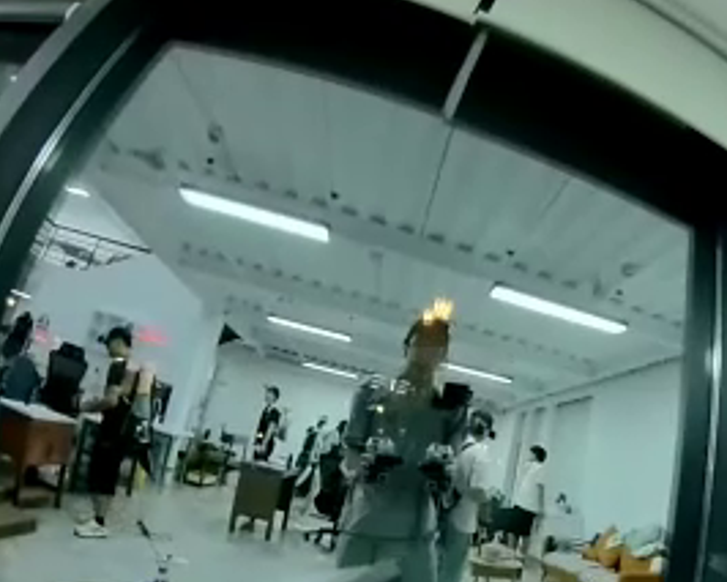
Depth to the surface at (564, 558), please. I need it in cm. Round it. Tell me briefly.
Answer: The camera sees the surface at (564, 558) at a depth of 343 cm.
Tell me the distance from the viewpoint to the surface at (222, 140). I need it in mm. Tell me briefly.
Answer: The distance from the camera to the surface at (222, 140) is 3035 mm.
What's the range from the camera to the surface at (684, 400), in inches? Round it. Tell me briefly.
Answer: The surface at (684, 400) appears at a camera distance of 30 in.
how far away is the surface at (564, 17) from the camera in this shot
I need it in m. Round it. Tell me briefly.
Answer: The distance from the camera to the surface at (564, 17) is 0.82 m.
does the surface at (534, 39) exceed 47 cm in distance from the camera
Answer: Yes
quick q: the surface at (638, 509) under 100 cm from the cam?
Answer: No
